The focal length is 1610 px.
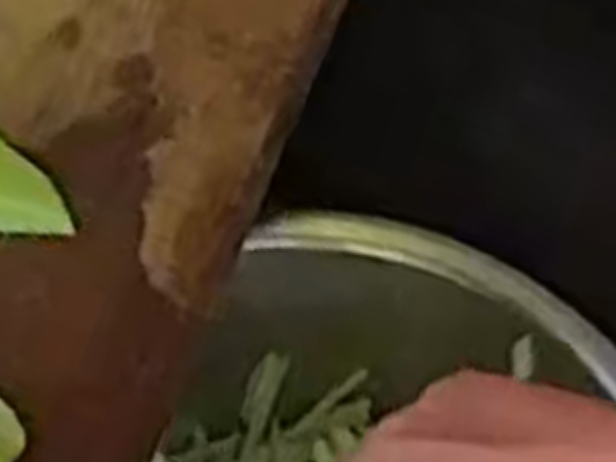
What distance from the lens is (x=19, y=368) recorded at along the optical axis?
413 millimetres

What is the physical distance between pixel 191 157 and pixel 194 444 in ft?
0.515

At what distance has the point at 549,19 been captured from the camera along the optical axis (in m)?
0.527

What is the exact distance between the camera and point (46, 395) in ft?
1.343

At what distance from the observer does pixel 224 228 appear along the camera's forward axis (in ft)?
1.424

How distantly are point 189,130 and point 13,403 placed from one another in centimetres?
8.8

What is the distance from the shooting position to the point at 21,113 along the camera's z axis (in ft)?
1.457

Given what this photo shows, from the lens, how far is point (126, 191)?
433mm

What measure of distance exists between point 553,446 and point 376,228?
0.557ft

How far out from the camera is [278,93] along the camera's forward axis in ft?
1.466

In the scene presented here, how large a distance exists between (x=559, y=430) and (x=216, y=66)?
161mm

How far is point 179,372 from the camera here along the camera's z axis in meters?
0.420

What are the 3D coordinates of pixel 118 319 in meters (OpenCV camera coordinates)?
(-0.049, 0.023, 0.419)

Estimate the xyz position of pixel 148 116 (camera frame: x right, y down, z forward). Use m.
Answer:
(-0.044, -0.032, 0.442)

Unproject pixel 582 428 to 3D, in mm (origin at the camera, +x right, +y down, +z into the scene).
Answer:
(57, 41, 336)

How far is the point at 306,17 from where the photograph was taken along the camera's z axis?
1.497 ft

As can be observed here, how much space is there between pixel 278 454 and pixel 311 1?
17.2cm
